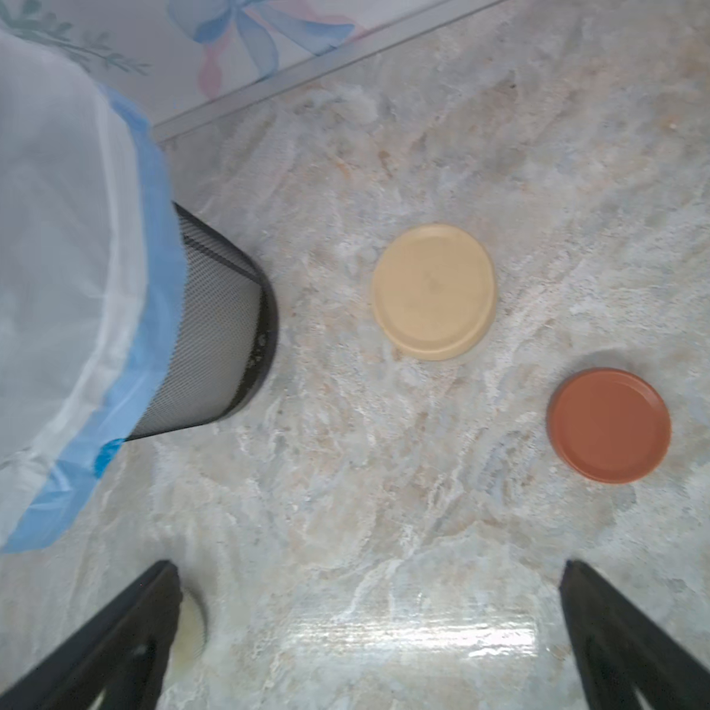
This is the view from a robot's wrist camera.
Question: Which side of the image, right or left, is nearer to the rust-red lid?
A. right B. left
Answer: A

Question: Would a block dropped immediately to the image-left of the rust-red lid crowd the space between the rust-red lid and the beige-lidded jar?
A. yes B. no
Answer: A

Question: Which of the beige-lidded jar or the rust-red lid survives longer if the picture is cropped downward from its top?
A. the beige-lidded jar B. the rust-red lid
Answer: B

